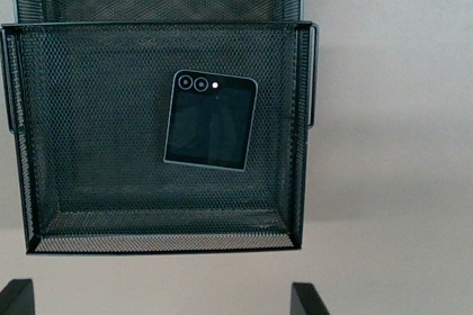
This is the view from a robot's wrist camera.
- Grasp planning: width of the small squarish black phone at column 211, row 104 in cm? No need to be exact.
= 7
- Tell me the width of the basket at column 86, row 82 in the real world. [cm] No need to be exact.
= 25
